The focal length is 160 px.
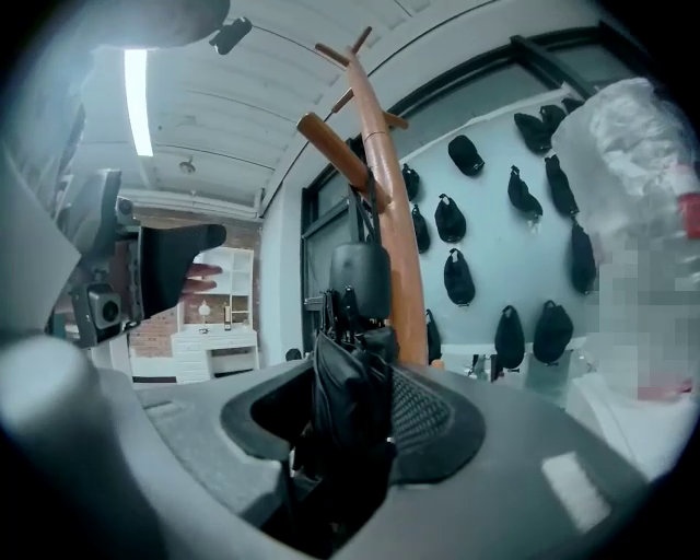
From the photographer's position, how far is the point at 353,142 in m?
1.308

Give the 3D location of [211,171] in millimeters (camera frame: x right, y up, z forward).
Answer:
(-1893, 1497, 1611)

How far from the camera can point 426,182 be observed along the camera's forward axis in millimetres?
869

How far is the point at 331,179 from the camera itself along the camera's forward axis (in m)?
1.802

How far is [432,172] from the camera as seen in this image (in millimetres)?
831

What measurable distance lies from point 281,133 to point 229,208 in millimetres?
1316

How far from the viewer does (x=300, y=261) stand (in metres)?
1.868

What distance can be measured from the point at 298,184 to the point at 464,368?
2.525 meters

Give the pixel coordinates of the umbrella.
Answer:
(351, 404)

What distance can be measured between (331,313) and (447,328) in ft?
2.892

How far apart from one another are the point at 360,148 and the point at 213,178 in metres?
2.114

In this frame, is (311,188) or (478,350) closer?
(478,350)

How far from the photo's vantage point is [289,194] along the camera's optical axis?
6.167 feet

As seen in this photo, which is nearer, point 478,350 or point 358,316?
point 358,316

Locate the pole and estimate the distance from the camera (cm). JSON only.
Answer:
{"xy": [394, 218], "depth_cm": 12.4}

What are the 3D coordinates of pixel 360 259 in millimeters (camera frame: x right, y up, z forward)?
(6, 13, 102)

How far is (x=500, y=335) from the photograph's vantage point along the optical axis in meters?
0.538

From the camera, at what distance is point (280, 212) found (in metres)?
1.847
